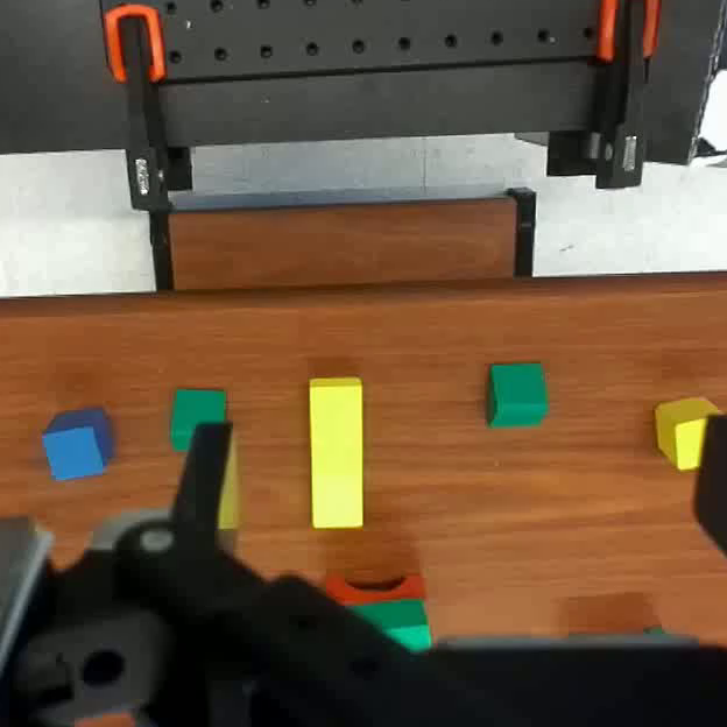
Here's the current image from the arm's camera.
(1) Suppose a gust pushed the blue block at pixel (79, 437) leftward in the camera's view. Would that bring it nearer to the green block at pixel (515, 379) side to side?
Solution: no
(2) Someone behind the camera is looking at the blue block at pixel (79, 437). Which way should they turn their head to see the green block at pixel (515, 379), left or right?
Solution: right
